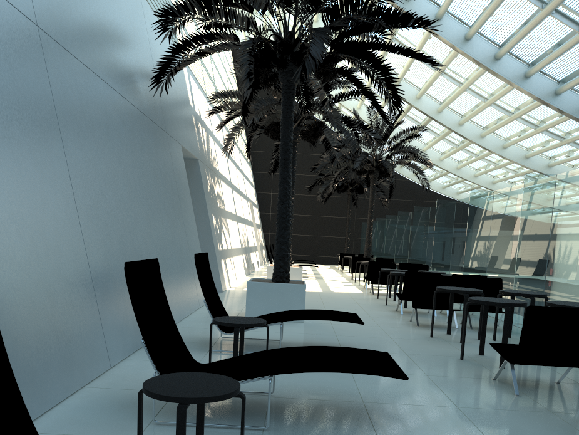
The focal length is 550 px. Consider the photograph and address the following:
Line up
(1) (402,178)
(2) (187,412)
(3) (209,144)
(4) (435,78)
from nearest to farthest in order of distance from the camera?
(2) (187,412) → (3) (209,144) → (4) (435,78) → (1) (402,178)

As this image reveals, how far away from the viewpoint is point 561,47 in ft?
44.6

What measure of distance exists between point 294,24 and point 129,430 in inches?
292

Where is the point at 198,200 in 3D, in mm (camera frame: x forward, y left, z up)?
(13610, 2234, 385)

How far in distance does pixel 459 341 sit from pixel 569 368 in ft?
8.59

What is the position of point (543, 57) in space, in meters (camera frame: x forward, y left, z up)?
(15.13, -6.61, 4.10)

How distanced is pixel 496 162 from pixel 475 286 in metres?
16.3

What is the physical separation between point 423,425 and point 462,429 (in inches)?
11.7

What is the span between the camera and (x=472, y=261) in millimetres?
11860

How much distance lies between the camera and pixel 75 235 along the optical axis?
17.0 feet

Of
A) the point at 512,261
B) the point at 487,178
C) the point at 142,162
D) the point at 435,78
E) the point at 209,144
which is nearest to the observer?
the point at 142,162

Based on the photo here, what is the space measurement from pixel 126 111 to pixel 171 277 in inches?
98.3

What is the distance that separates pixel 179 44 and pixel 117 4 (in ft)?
3.61

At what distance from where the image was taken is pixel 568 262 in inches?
328

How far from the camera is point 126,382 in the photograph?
482 centimetres

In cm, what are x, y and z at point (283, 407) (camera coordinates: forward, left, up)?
(428, 5, -154)

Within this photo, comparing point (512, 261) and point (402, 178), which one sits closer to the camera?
point (512, 261)

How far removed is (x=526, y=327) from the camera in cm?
507

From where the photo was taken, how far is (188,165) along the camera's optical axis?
13.6 metres

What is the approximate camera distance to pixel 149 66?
10144mm

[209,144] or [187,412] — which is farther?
[209,144]

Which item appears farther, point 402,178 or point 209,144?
point 402,178

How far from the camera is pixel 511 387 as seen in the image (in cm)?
535
